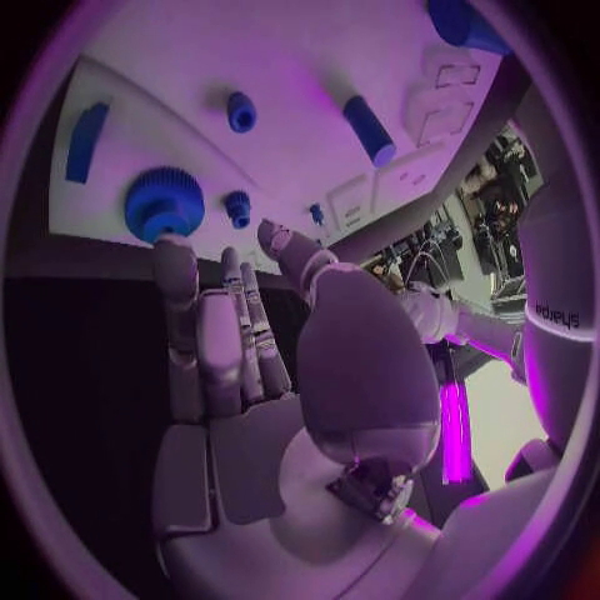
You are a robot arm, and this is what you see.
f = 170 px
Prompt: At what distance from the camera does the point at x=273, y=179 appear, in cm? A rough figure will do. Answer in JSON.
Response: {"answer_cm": 13}

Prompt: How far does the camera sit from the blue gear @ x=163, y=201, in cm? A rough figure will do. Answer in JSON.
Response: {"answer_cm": 9}

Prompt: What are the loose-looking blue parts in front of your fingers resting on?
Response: The blue parts are on a white board-like surface.

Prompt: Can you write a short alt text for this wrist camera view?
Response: A robotic hand reaches toward blue gears and other blue parts on a white surface, under purple-tinted light.

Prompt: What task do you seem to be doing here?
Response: Handling or assembling blue gear parts

